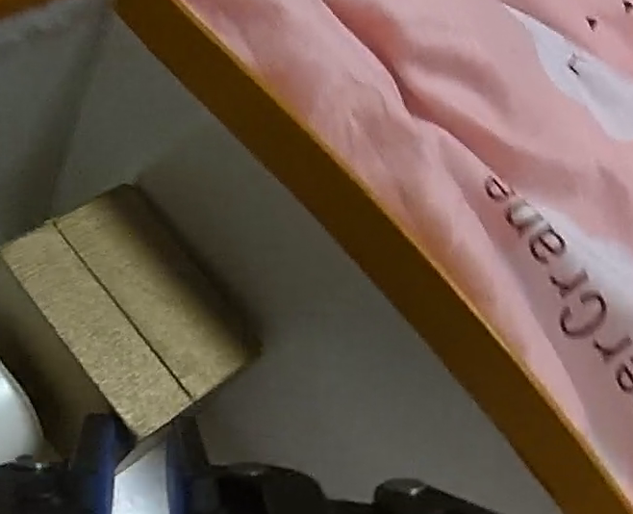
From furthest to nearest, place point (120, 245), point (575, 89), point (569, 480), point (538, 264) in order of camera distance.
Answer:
point (575, 89) > point (538, 264) > point (120, 245) > point (569, 480)

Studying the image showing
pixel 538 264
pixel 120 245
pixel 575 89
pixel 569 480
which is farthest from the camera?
pixel 575 89

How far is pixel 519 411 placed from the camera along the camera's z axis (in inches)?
5.57

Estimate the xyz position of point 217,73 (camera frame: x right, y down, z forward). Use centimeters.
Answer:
(-2.0, -3.9, 15.0)

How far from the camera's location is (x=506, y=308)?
279 mm

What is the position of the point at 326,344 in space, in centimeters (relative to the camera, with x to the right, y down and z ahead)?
(0.3, 2.0, 16.9)

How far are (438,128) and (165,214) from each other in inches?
7.66

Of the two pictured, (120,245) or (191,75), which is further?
(120,245)

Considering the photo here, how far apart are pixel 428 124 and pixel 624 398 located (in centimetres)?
15.8

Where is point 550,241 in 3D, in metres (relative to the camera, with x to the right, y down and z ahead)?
(0.109, -0.007, 0.321)

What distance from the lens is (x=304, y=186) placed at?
150mm

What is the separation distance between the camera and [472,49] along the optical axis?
35.8cm

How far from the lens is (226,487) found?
0.325 feet

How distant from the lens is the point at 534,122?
0.366 metres

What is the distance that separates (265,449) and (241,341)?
0.144ft

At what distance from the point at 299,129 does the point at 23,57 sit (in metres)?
0.068

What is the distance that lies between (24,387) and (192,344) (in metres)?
0.054

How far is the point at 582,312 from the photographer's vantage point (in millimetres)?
314

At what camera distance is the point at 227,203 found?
166 millimetres

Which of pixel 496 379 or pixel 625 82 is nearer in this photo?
pixel 496 379

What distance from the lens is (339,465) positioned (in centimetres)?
18.8

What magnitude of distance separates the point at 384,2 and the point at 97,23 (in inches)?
8.24

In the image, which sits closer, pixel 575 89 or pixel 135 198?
pixel 135 198
